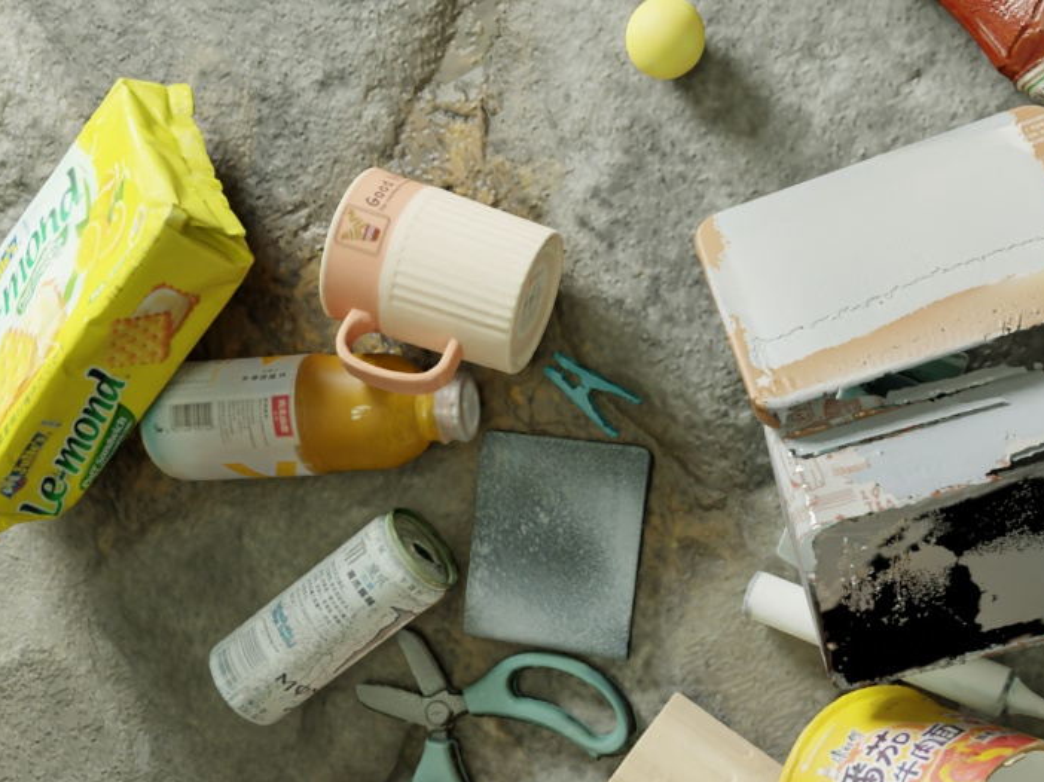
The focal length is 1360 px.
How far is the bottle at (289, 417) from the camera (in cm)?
76.0
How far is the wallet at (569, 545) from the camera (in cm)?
76.0
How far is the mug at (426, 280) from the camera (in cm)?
71.4
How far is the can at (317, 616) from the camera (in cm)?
78.0
